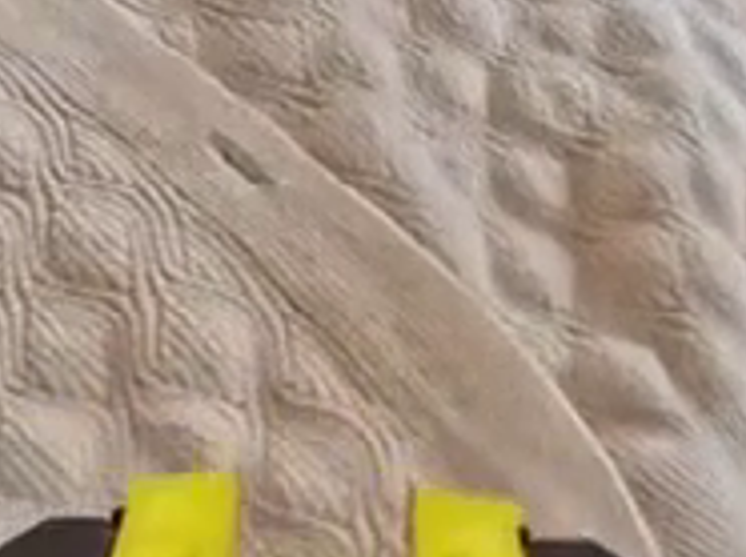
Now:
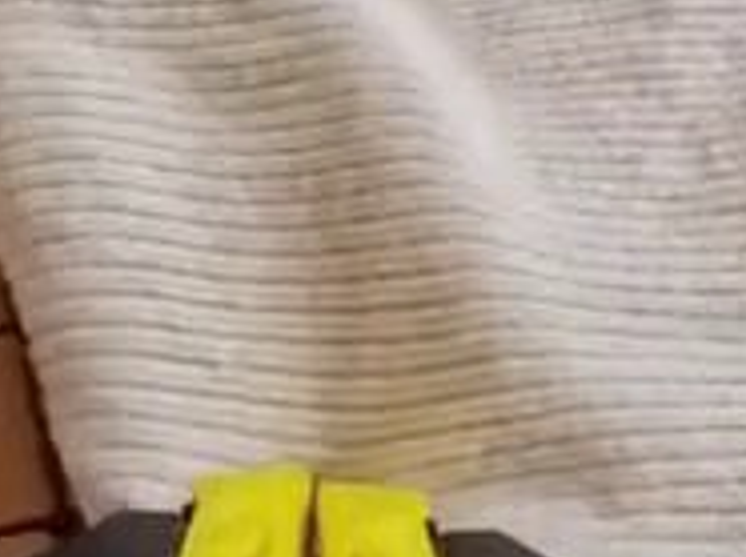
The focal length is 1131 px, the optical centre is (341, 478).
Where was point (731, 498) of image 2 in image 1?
out of view
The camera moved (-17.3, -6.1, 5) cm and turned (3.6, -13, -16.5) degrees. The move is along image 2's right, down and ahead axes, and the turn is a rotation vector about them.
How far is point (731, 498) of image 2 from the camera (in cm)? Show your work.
Same point in image 1: out of view, so can't triangulate
Estimated depth ≈ 20.4 cm
